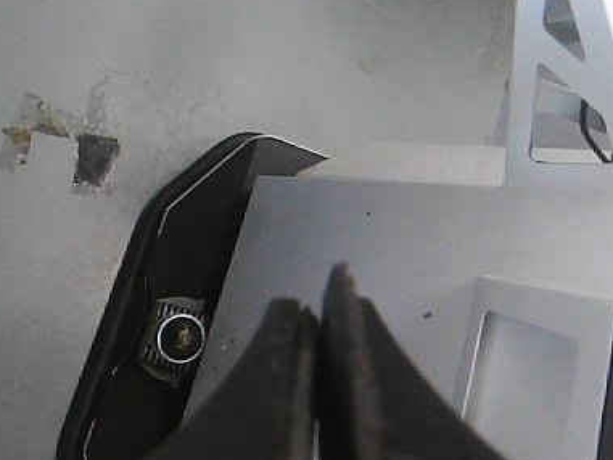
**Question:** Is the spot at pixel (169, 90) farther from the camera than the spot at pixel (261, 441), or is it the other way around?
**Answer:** spot at pixel (169, 90)

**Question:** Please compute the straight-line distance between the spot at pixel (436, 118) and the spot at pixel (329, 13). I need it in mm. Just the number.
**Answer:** 221

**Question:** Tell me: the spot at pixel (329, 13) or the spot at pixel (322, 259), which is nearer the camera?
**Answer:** spot at pixel (322, 259)

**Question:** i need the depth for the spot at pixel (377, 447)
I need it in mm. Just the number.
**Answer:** 79

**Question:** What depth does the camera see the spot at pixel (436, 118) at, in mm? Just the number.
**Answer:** 1156

